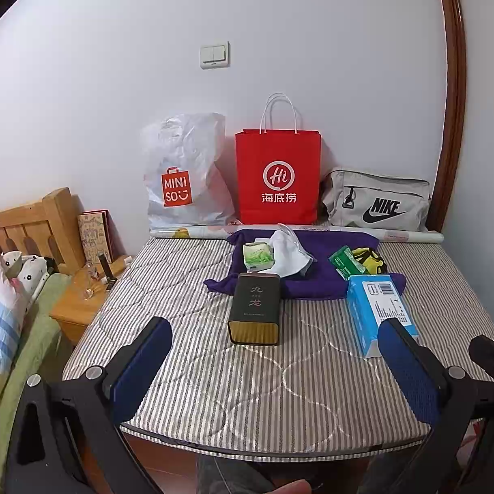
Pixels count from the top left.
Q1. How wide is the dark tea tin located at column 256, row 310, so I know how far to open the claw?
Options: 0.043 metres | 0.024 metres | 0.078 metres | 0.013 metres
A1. 0.078 metres

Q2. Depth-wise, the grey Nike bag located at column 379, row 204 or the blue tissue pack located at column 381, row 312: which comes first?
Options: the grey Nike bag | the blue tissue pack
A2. the blue tissue pack

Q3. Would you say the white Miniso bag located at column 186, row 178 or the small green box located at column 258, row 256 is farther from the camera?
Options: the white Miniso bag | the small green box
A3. the white Miniso bag

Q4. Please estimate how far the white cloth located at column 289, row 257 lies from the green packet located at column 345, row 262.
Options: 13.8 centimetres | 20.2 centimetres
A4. 13.8 centimetres

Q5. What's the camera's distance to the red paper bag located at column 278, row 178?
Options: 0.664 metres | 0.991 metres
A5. 0.664 metres

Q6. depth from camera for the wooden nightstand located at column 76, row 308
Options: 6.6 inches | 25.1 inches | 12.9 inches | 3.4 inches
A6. 25.1 inches

